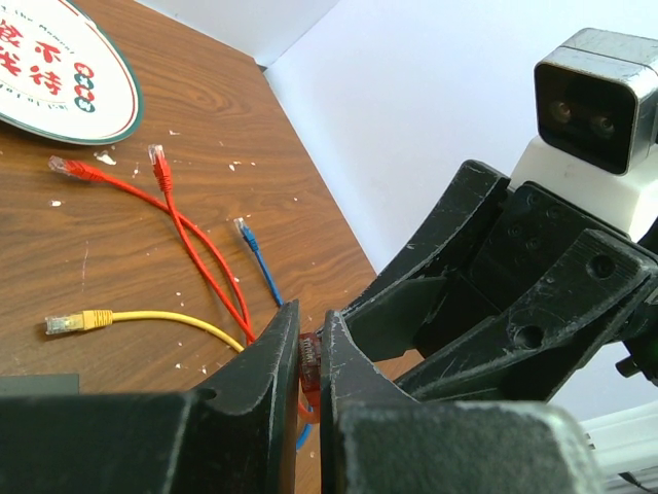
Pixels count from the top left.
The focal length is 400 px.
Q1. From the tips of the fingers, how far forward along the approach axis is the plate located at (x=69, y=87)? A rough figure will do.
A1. 28 centimetres

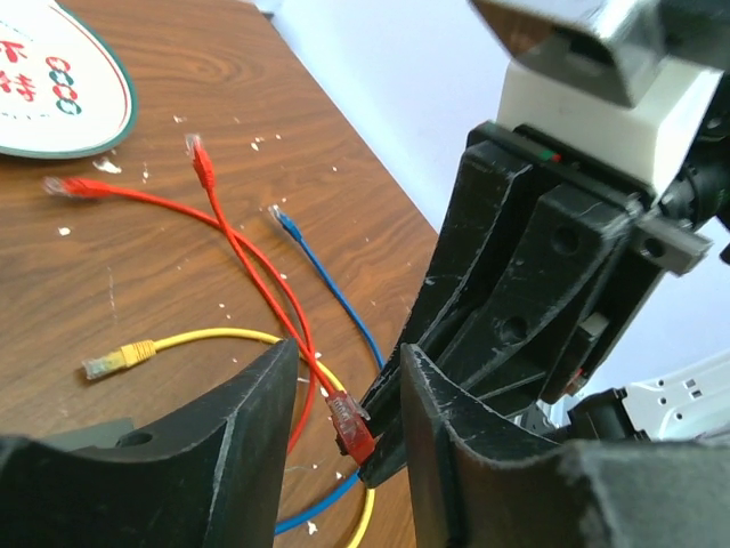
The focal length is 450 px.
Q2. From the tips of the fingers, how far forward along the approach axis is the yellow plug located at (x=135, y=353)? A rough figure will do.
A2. 7 centimetres

